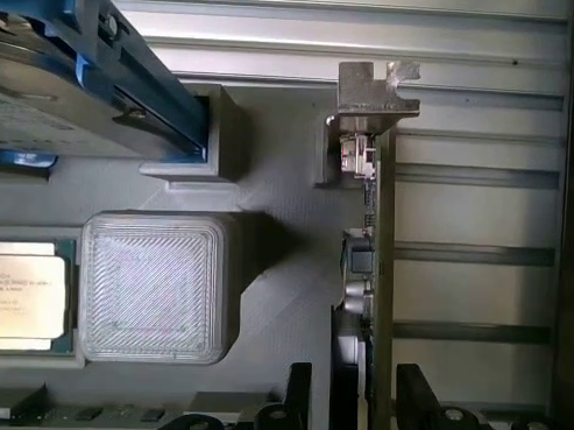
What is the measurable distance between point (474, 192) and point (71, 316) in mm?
203

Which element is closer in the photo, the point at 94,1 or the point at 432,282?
the point at 94,1

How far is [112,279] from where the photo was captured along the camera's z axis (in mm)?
87

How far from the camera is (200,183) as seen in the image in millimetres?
229

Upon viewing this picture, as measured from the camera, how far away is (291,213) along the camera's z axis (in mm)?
227

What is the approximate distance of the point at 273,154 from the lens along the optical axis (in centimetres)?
22.8

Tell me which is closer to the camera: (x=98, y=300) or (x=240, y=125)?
(x=98, y=300)

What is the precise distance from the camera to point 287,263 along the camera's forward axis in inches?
8.94

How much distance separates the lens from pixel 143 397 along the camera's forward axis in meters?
0.228

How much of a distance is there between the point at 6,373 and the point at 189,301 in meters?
0.195

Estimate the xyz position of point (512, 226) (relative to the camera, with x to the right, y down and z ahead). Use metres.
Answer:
(0.115, 0.006, 0.225)

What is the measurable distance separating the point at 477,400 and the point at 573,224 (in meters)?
0.099

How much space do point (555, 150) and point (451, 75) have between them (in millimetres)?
66

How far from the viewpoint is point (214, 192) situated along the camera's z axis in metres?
0.229

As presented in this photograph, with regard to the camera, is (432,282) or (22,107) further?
(432,282)

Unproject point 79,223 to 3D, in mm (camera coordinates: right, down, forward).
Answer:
(-101, 4, 230)

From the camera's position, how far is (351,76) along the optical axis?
0.103m

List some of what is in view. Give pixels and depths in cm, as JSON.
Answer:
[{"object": "grey tray", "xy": [274, 208], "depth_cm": 22.8}, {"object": "chip", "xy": [20, 296], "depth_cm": 21.6}, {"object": "drive", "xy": [18, 78], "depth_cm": 10.4}]
